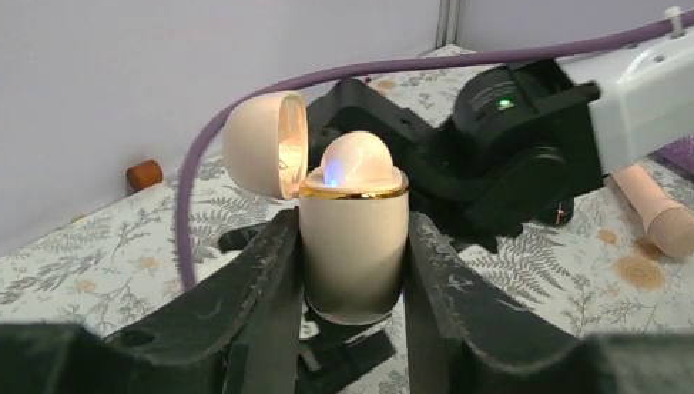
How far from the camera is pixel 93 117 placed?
0.631 metres

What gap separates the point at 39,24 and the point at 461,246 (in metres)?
0.437

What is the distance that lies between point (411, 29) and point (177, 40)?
46.8 cm

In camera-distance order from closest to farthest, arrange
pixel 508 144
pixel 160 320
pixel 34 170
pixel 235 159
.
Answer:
pixel 160 320, pixel 235 159, pixel 508 144, pixel 34 170

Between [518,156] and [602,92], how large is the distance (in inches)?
2.07

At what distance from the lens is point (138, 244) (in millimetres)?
617

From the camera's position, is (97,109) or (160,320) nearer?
(160,320)

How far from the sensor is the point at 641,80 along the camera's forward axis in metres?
0.299

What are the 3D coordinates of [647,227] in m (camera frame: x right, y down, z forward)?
(0.303, 0.030, 0.613)

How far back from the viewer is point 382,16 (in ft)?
3.081

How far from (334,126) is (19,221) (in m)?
0.451

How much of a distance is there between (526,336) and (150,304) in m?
0.518

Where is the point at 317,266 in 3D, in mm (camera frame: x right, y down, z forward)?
(-6, 13, 121)

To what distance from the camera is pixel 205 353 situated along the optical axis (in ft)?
0.220

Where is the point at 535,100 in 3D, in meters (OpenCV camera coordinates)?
(0.096, -0.049, 0.307)

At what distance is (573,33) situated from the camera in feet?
3.108

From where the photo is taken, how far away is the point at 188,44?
683 mm

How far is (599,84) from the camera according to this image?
302 mm

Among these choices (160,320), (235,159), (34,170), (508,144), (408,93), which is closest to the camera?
(160,320)

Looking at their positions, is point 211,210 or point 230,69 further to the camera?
point 230,69

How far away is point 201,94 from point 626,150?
0.532 m

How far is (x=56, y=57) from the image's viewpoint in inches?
22.66

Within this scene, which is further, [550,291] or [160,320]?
[550,291]
